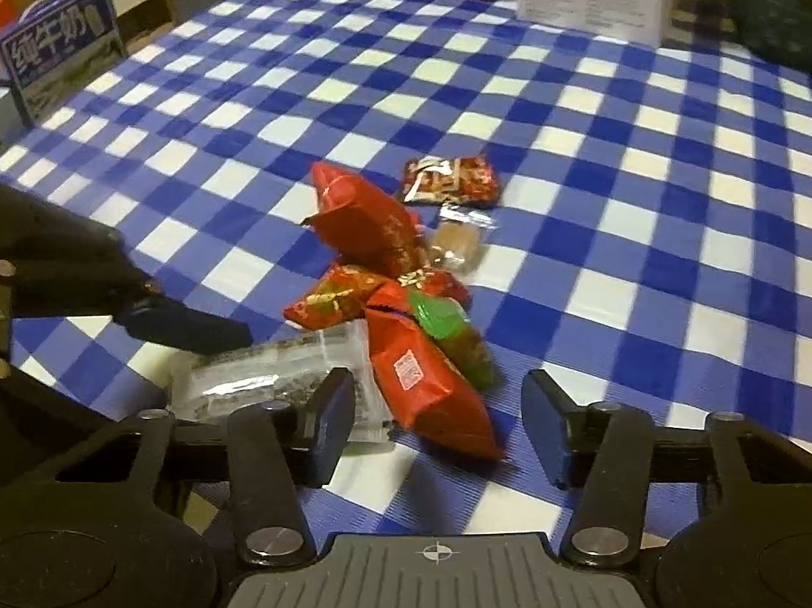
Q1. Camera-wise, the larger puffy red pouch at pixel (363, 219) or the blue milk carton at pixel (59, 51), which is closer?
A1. It looks like the larger puffy red pouch is nearer.

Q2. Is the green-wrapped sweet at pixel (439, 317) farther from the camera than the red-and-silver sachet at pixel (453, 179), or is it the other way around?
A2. the red-and-silver sachet

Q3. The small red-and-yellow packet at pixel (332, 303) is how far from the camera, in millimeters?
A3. About 227 millimeters from the camera.

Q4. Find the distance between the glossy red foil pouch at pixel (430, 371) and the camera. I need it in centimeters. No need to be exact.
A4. Close to 17 centimeters.

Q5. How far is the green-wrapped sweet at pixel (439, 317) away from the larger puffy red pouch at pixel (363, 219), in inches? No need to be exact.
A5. Best guess: 3 inches.

